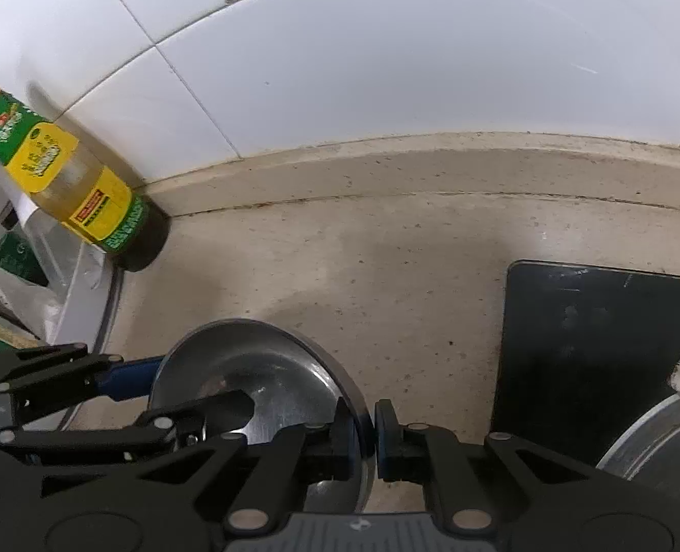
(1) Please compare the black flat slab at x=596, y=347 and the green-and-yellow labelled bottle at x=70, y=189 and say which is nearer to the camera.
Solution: It looks like the black flat slab is nearer.
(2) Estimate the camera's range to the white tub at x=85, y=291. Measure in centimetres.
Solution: Looks like 30.3 cm.
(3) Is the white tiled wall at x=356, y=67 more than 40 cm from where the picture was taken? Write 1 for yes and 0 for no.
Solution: 0
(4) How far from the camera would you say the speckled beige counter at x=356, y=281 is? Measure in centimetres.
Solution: I'd estimate 24.9 cm.
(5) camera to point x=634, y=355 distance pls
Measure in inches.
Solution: Maybe 6.0 in.
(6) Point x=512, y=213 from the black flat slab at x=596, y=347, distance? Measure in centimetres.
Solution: My estimate is 10.5 cm.
